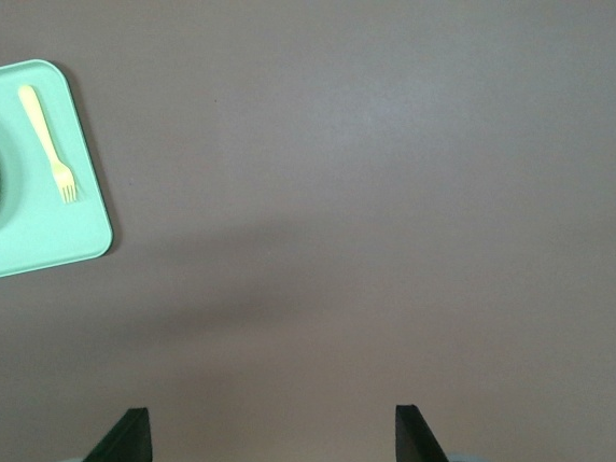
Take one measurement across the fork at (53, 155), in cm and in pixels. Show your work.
True size: about 15.7 cm
Edge pixels: (24, 86), (73, 201)
Size in the image = sqrt((73 - 24)^2 + (201 - 86)^2) = 125 px
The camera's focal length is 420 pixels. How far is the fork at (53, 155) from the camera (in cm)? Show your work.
Depth = focal length * true size / size in the image = 420 * 15.7 / 125 = 52.8 cm
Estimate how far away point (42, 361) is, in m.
0.631
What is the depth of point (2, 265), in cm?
59.4
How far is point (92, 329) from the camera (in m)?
0.618
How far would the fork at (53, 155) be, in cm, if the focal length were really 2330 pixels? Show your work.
Depth = focal length * true size / size in the image = 2330 * 15.7 / 125 = 292.6 cm
